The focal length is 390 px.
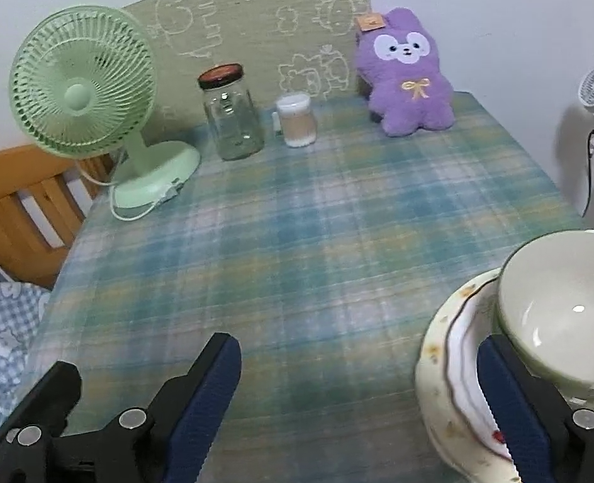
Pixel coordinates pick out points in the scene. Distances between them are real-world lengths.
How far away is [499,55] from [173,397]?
786 millimetres

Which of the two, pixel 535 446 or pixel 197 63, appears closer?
pixel 535 446

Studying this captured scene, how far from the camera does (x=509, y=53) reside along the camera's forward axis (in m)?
0.612

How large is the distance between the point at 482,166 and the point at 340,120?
10.32 inches

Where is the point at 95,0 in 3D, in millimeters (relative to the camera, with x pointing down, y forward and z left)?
(-411, 518, 373)

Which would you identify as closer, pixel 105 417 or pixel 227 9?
pixel 105 417

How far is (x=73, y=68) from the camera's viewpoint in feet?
1.238

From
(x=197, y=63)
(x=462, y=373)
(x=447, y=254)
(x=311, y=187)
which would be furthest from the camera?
(x=197, y=63)

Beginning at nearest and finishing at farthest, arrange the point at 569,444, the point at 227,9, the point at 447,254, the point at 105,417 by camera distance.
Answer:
the point at 569,444
the point at 105,417
the point at 447,254
the point at 227,9

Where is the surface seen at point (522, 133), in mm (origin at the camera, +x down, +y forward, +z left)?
(-245, 738, -497)

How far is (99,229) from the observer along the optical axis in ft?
1.812

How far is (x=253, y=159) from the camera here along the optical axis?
600 millimetres

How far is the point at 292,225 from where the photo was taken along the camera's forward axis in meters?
0.467

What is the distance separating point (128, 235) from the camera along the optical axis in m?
0.525

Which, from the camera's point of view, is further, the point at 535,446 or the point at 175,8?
the point at 175,8

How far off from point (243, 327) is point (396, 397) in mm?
160

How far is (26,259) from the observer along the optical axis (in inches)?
34.24

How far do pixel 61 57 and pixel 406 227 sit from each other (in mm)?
463

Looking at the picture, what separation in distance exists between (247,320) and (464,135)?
1.393 ft

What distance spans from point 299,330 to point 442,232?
19.1 centimetres

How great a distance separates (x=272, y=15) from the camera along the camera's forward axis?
0.575 m

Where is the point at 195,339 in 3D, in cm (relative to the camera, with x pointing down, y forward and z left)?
(9.7, 37.3, 10.4)

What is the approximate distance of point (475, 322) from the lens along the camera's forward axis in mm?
270
